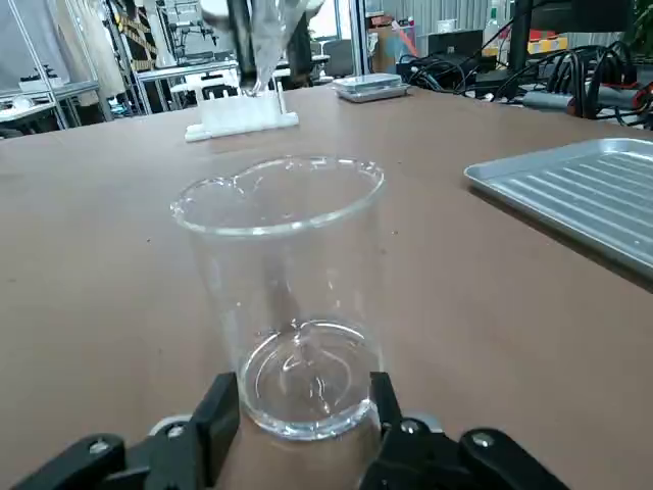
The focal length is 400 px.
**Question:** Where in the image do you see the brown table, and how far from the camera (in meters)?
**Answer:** 113,306, 0.271 meters

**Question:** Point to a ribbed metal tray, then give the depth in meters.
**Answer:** 582,194, 0.329 meters

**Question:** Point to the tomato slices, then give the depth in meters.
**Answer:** not in view

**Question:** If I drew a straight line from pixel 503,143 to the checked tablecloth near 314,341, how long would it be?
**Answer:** not in view

